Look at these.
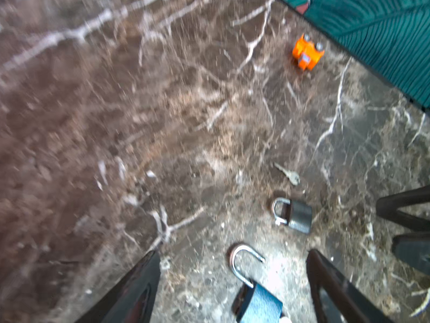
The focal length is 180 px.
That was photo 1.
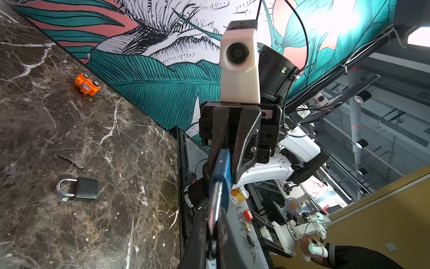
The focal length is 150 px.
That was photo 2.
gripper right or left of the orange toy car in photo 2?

Right

